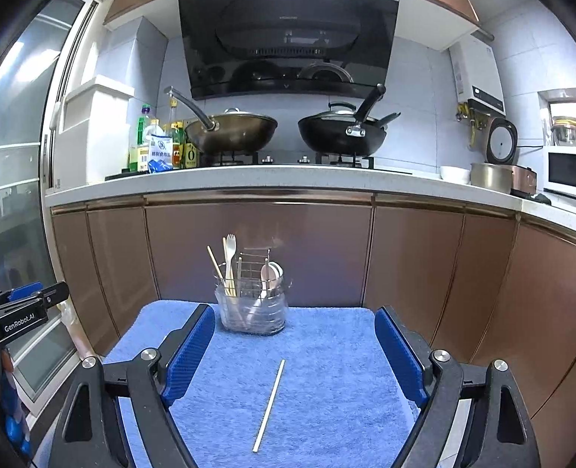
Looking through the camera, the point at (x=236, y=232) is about 20.5 inches away.
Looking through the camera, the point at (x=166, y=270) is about 21.8 inches away.
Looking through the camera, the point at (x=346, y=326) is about 18.8 inches away.
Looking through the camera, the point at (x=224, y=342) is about 16.7 inches away.
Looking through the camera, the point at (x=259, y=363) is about 14.7 inches away.
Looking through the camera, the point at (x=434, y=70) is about 33.4 inches away.
